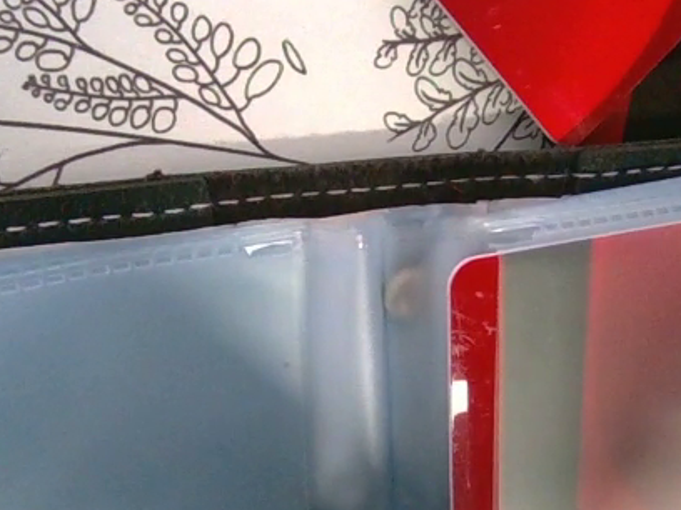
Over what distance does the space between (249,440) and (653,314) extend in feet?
0.164

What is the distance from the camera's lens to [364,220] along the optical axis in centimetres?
8.0

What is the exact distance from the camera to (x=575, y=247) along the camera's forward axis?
7.9 centimetres

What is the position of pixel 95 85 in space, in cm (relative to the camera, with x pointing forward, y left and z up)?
(7.5, 2.5, 1.7)

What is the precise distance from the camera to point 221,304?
0.078m

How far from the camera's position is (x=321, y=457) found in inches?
3.42

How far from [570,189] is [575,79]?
13mm

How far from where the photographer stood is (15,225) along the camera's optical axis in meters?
0.072

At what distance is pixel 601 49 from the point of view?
0.276 feet

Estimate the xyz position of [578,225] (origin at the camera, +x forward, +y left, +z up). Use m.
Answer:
(0.079, -0.026, 0.003)

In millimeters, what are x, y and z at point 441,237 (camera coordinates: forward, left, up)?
(77, -11, 2)

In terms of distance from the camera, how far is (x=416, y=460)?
0.282 feet

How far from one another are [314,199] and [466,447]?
0.109ft

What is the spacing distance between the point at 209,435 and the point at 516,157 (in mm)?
47

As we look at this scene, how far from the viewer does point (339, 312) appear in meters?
0.082

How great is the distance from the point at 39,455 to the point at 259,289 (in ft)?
0.096

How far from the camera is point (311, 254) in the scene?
79 mm
